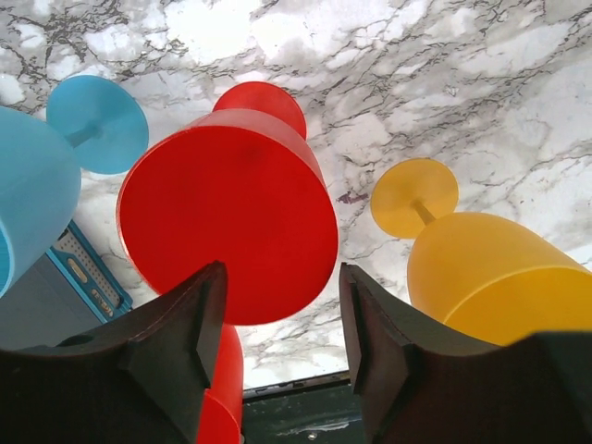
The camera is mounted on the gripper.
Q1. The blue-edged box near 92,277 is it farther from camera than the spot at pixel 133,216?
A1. yes

